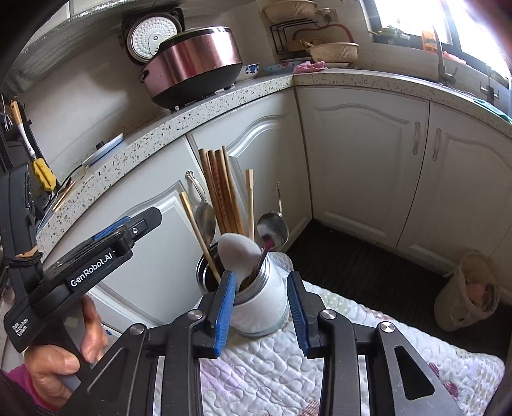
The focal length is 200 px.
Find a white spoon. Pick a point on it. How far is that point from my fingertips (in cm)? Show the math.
Where the fingertips would meet: pixel (259, 281), depth: about 12.9 cm
White spoon: pixel (238, 252), depth: about 21.1 cm
Forward = object depth - fingertip depth = 21.1 - 12.9 = 8.2 cm
Right of the fingertips: about -2.1 cm
Down from the fingertips: about -0.9 cm
Distance = sqrt(forward^2 + right^2 + down^2) = sqrt(8.2^2 + (-2.1)^2 + (-0.9)^2) = 8.5 cm
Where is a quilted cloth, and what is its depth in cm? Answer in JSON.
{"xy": [265, 367], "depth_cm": 22.4}
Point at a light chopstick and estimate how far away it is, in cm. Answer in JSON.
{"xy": [196, 231], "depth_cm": 22.5}
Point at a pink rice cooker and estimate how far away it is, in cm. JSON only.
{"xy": [195, 64], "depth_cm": 34.7}
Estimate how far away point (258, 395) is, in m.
0.196
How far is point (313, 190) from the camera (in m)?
0.878
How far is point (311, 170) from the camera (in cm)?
80.2
